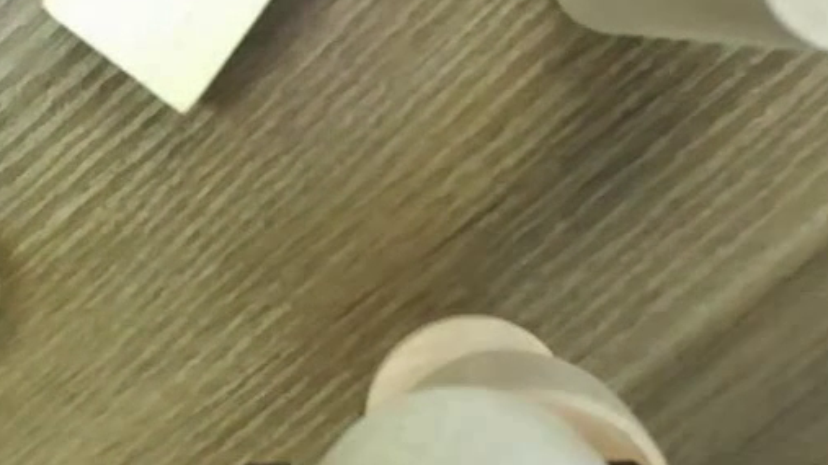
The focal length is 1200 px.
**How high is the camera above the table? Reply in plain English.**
The camera is at 23.2 cm.

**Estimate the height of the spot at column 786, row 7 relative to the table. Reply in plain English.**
Its height is 9.0 cm.

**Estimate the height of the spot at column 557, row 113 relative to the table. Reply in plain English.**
Its height is 0.0 cm.

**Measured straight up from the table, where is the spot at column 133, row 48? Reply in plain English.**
Its height is 2.8 cm.

